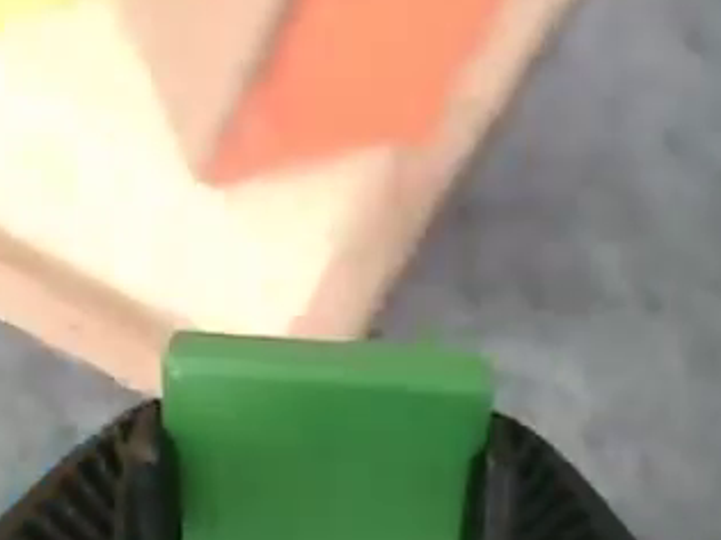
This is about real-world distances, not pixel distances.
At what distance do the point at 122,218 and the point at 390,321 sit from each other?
0.167ft

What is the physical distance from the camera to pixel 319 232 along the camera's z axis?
0.586 ft

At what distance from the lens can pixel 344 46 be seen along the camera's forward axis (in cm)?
16.3

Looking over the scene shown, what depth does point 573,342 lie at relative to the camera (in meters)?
0.191

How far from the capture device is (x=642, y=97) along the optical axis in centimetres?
18.0

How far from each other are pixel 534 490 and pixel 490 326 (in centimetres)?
7.8

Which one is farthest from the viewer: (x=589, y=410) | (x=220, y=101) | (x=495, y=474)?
(x=589, y=410)

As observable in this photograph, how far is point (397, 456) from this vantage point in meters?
0.122

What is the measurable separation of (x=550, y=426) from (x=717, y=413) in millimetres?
31

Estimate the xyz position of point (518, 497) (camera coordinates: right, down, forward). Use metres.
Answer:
(0.017, 0.024, 0.112)

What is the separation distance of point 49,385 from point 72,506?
8.4cm

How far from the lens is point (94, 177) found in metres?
0.174

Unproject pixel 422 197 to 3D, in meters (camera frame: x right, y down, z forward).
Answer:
(0.010, -0.012, 0.174)

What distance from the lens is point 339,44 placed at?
163 mm

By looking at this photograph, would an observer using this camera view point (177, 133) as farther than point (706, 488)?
No

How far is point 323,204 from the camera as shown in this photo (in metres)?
0.177

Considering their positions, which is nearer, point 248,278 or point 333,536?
point 333,536

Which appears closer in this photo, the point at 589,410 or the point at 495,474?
the point at 495,474

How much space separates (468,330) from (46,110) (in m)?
0.083

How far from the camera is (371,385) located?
0.119 m

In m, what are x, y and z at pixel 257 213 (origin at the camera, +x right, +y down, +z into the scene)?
(-0.018, -0.010, 0.177)

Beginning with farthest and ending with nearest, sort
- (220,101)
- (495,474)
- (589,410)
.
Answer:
(589,410), (220,101), (495,474)

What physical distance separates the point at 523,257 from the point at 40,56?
89mm
